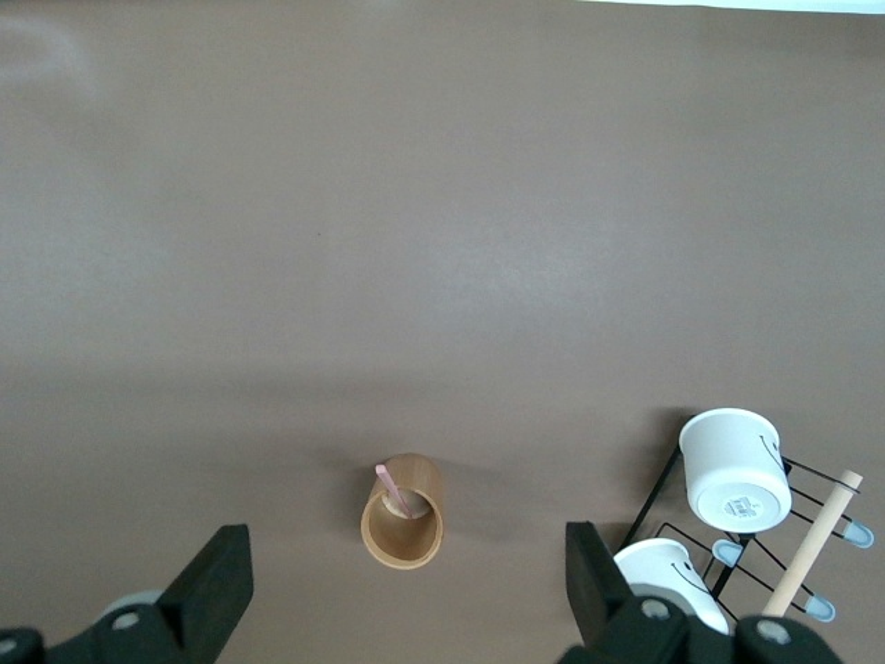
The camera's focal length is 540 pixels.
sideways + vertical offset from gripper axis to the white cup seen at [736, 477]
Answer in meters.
Right by 0.281 m / down by 0.110 m
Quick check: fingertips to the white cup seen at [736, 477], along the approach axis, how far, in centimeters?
About 31.2 cm
